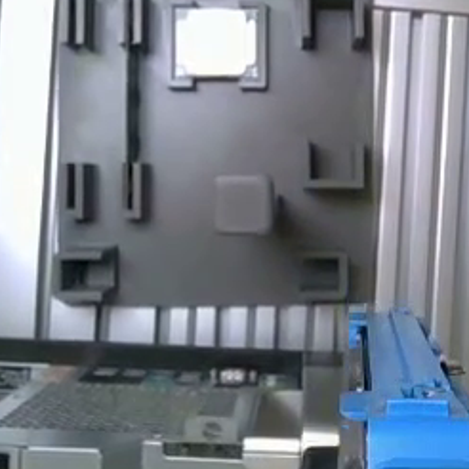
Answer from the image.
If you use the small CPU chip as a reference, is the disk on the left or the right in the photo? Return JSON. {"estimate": "right"}
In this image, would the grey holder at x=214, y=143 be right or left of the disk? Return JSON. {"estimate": "left"}
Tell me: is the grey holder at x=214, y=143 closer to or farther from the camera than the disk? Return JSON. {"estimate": "farther"}
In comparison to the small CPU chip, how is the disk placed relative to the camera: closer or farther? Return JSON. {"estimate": "closer"}
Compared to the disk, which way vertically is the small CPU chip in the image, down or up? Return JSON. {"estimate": "up"}
